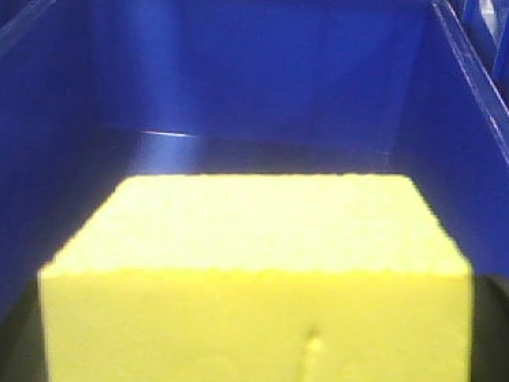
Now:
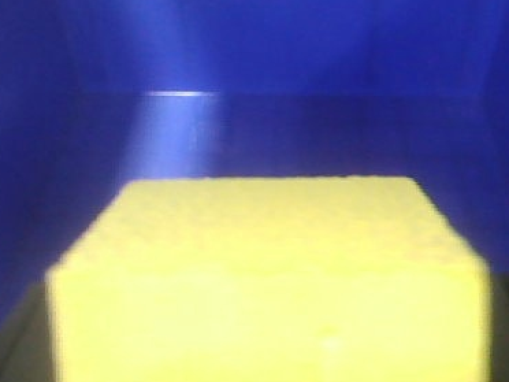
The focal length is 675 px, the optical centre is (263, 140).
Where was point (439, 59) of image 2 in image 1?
[363, 123]
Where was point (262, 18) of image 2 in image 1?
[238, 82]
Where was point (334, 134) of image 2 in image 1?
[283, 169]
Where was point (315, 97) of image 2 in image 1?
[272, 145]
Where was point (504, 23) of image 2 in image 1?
[407, 99]
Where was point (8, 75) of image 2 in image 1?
[60, 95]
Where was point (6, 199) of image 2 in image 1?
[47, 177]
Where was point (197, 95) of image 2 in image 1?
[185, 136]
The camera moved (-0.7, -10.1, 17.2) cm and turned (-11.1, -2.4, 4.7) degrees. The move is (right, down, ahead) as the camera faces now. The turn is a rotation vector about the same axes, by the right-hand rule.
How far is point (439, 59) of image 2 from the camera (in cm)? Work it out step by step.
In image 1: (363, 123)
Lens distortion: small
Corrected for the turn = (363, 123) rotated by (11.1, 2.4, -4.7) degrees = (388, -20)
Shift in y = -20 - 59 = -79 px
Pixels from centre = -20 - 140 = -160 px
Depth = (focal length * move down - pixels from centre * move ahead) / shift = (675 * (-10.1) - (-160) * 17.2) / (-79) = (-6817.5 - (-2752)) / (-79) = -4065.5 / (-79) = 51.5 cm
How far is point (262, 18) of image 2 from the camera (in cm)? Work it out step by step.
In image 1: (238, 82)
Lens distortion: small
Corrected for the turn = (238, 82) rotated by (11.1, 2.4, -4.7) degrees = (256, -52)
Shift in y = -52 - 18 = -70 px
Pixels from centre = -52 - 140 = -192 px
Depth = (focal length * move down - pixels from centre * move ahead) / shift = (675 * (-10.1) - (-192) * 17.2) / (-70) = (-6817.5 - (-3302.4)) / (-70) = -3515.1 / (-70) = 50.2 cm
